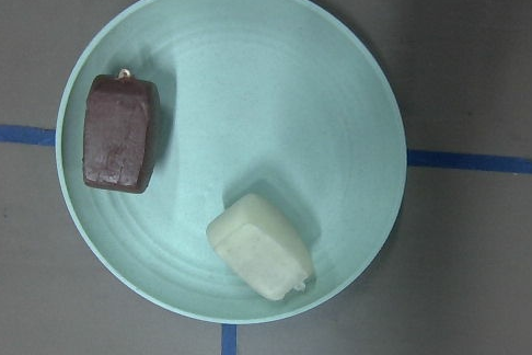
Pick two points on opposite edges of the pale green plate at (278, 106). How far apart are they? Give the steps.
True size ≈ 19.5 cm
Edge pixels: (56, 151), (405, 151)
Size in pixels = 405 − 56 = 349 px
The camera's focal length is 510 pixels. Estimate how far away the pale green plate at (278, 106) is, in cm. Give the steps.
Depth = focal length × true size ÷ size in pixels = 510 × 19.5 ÷ 349 = 28.5 cm
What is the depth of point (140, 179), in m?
0.27
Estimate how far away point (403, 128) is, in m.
0.28
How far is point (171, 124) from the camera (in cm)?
30.2
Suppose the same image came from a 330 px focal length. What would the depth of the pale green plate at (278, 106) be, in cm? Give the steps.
Depth = focal length × true size ÷ size in pixels = 330 × 19.5 ÷ 349 = 18.4 cm
